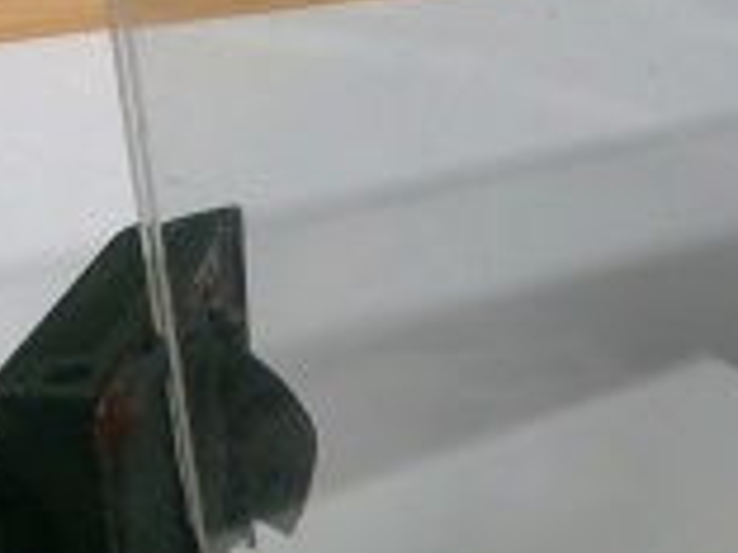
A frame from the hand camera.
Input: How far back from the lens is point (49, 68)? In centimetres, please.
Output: about 32.2 centimetres
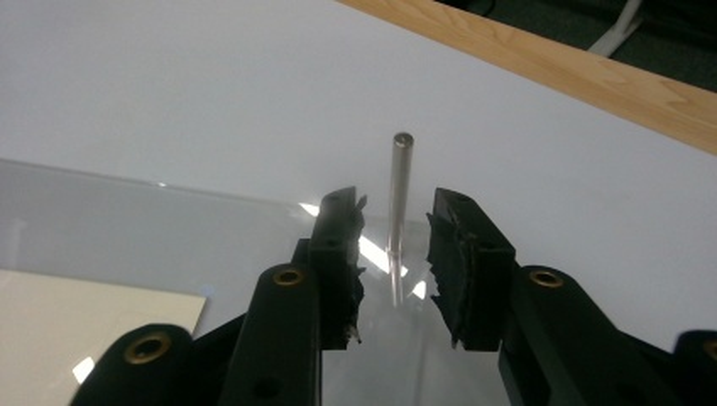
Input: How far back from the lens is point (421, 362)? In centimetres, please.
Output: about 13.6 centimetres
